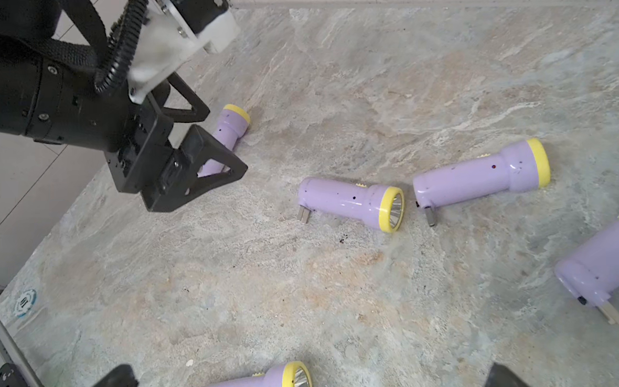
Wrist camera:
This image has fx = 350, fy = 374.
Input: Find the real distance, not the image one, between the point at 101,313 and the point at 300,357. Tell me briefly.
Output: Somewhere around 31.3 centimeters.
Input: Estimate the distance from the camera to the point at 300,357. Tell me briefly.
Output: Somewhere near 36.9 centimeters.
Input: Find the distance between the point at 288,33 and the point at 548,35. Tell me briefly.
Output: Roughly 42.7 centimeters.
